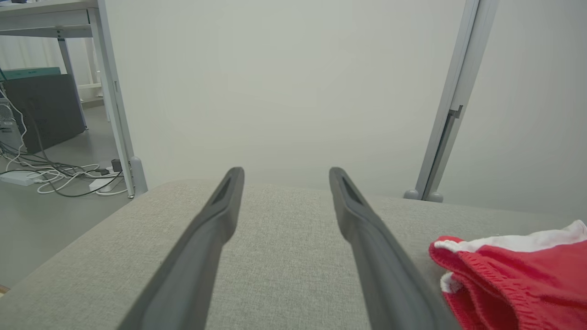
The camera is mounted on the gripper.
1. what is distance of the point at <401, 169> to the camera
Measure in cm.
68
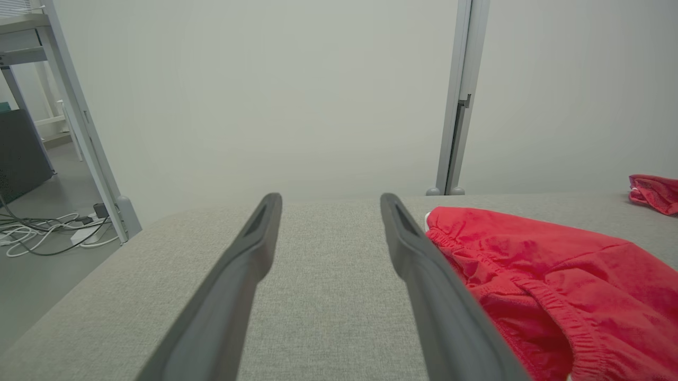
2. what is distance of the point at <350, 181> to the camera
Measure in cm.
78
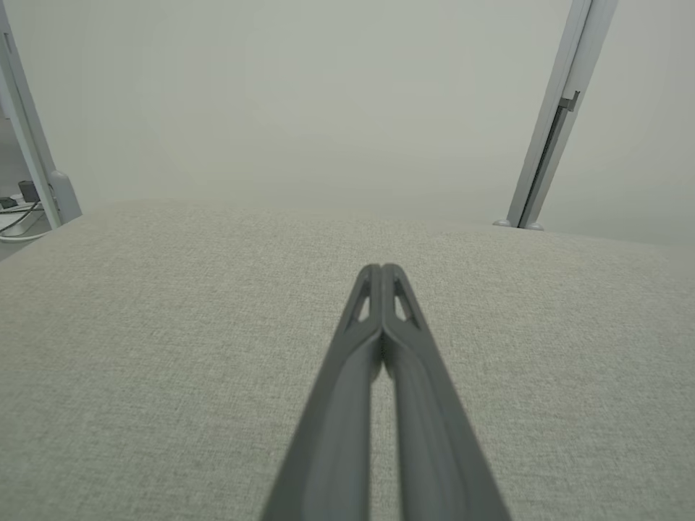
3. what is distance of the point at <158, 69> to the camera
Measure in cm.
68
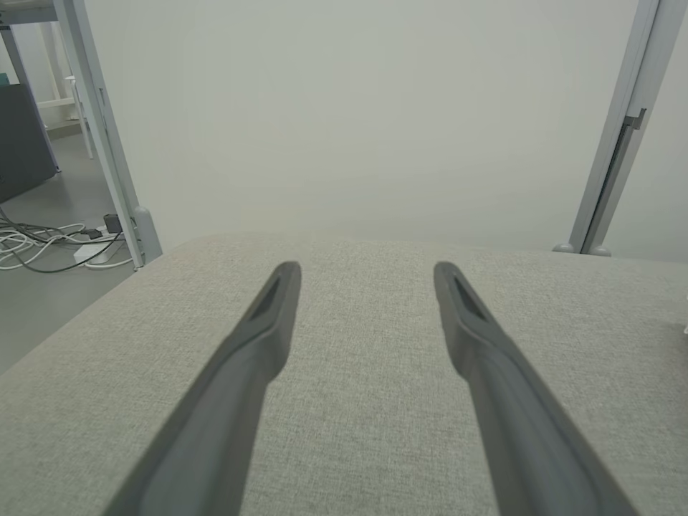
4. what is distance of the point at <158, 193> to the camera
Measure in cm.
89
